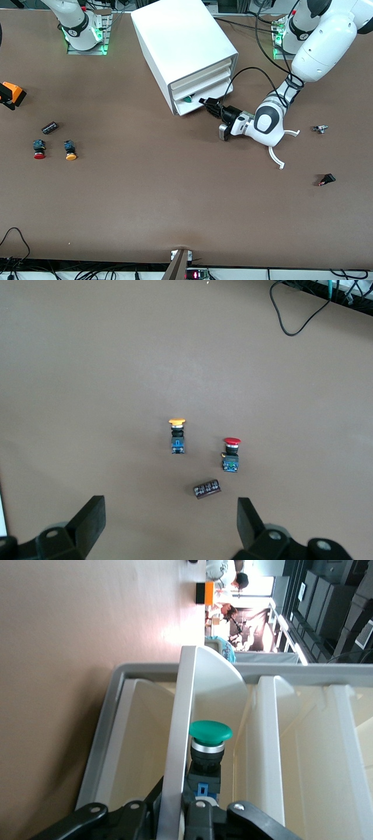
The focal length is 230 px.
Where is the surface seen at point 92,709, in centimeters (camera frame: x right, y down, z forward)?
(-8.4, 0.6, 19.7)

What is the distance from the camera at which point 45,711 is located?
0.469ft

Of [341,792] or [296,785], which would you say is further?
[296,785]

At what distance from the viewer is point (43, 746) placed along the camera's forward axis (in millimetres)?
144

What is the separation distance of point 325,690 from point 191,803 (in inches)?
7.02

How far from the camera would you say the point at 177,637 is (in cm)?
55.5

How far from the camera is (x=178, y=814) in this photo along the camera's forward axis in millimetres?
125

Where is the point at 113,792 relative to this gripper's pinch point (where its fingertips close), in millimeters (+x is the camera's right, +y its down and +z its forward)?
(-52, 12, 22)

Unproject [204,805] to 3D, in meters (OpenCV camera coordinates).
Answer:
(0.008, 0.052, 0.113)

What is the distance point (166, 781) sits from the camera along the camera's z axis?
13.4 centimetres

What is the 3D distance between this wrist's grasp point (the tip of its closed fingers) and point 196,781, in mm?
34

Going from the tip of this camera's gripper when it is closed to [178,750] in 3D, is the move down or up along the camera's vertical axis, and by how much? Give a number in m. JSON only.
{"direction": "up", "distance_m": 0.032}

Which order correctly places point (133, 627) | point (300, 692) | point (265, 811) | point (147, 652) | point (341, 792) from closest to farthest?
1. point (265, 811)
2. point (341, 792)
3. point (300, 692)
4. point (133, 627)
5. point (147, 652)

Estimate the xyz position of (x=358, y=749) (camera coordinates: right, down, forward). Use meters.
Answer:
(0.137, 0.038, 0.181)

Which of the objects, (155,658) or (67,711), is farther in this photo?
(155,658)

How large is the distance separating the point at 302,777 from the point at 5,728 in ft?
0.816

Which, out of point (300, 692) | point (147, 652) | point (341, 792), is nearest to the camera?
point (341, 792)

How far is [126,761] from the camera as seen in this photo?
210 millimetres

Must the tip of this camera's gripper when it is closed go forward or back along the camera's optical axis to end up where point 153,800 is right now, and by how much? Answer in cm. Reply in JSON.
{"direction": "back", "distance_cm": 4.0}

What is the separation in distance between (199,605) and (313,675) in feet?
2.948

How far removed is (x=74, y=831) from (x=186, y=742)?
0.247 ft

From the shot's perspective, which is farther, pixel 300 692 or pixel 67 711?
pixel 300 692

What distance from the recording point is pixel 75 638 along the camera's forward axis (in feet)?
0.550

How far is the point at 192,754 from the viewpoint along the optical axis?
0.619 feet

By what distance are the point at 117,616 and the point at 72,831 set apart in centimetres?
19.9

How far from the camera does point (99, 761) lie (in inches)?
7.48

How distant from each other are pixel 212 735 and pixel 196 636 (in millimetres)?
823
